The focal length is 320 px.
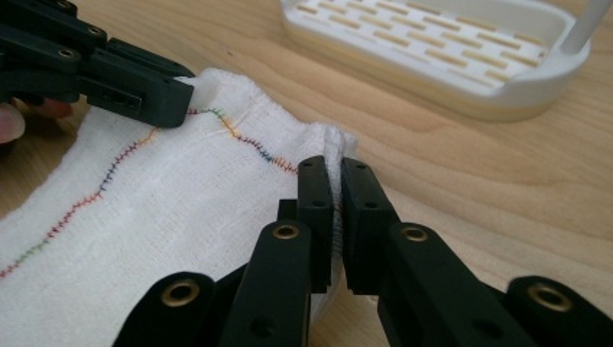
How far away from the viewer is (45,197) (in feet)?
0.451

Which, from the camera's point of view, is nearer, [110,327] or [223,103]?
[110,327]

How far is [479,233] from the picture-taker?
120mm

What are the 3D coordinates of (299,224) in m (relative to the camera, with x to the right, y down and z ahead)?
(-0.001, 0.012, 0.074)

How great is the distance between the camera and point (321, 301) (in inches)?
4.33

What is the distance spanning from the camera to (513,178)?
0.132 metres

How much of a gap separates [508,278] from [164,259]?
4.72 inches

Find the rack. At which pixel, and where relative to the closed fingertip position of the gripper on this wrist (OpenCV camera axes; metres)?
(441, 46), offset (0.063, -0.073, 0.052)

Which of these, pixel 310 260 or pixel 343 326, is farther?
pixel 343 326

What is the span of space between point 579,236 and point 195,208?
143mm

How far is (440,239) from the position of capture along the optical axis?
0.222 feet

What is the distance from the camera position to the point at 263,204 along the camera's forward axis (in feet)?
0.375

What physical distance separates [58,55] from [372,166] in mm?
131

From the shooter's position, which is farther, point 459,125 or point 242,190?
point 459,125

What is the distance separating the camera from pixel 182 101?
128mm

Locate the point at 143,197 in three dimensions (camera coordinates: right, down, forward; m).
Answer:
(-0.065, 0.010, 0.125)

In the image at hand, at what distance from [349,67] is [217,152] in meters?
0.094

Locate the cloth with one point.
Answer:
[166,217]

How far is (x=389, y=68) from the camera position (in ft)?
0.539
